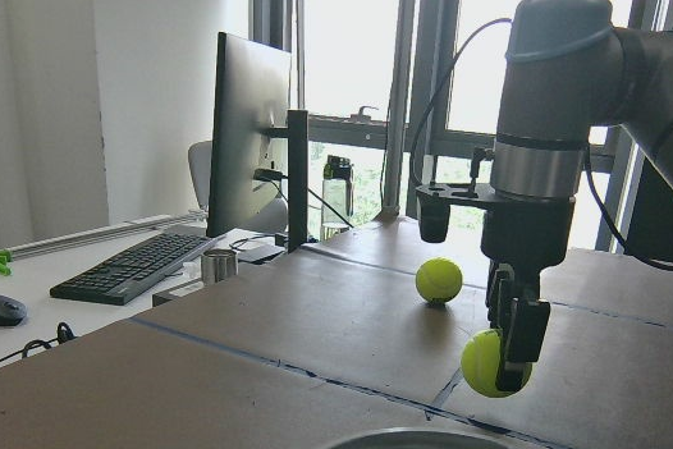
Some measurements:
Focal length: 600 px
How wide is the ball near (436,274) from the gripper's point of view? 0.066 meters
